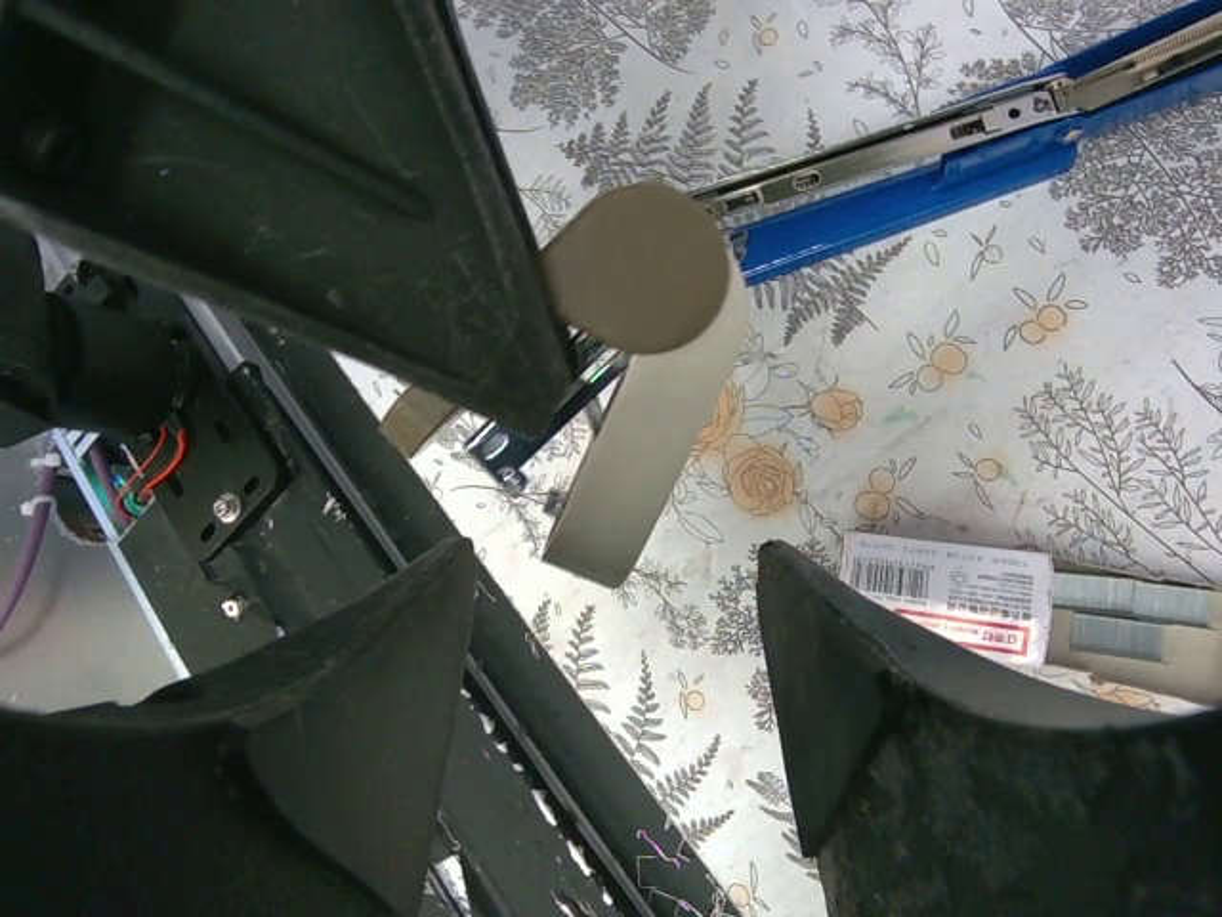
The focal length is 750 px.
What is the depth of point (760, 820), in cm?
28.1
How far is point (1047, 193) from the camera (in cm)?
27.0
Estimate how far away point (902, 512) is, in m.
0.276
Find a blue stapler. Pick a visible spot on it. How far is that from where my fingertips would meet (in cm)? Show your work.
Where the fingertips would meet: pixel (614, 560), depth ~ 14.9 cm
Blue stapler: pixel (821, 205), depth ~ 28.0 cm
Ahead = object depth - fingertip depth = 28.0 - 14.9 = 13.1 cm
Right of the fingertips ~ 7.8 cm
Down from the fingertips ~ -11.7 cm
Total distance = sqrt(ahead**2 + right**2 + down**2) = sqrt(13.1**2 + 7.8**2 + (-11.7)**2) = 19.2 cm
